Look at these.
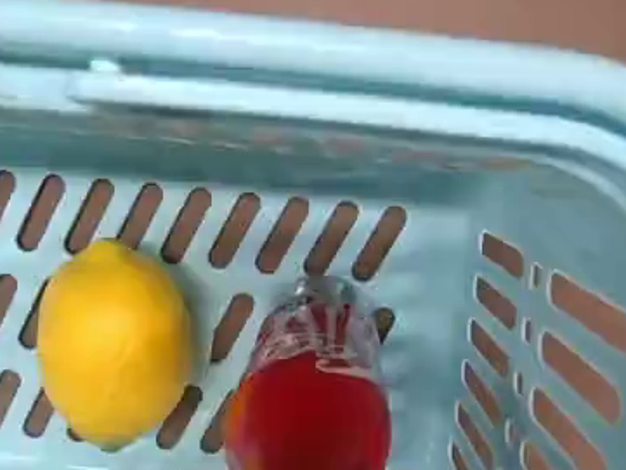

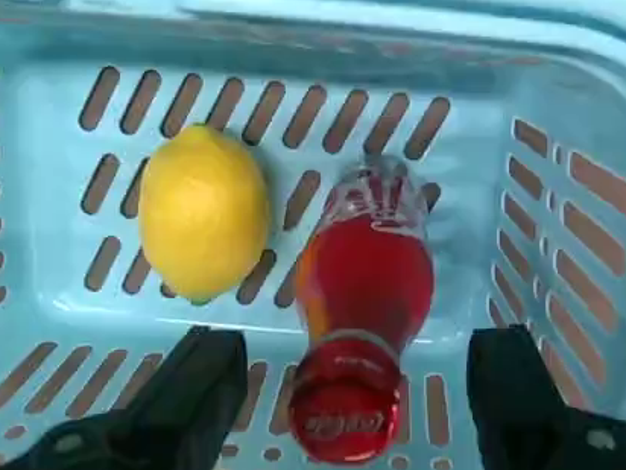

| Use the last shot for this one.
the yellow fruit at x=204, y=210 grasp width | 60 mm |
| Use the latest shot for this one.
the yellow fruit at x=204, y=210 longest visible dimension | 85 mm |
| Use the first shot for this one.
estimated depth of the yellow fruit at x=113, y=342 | 254 mm |
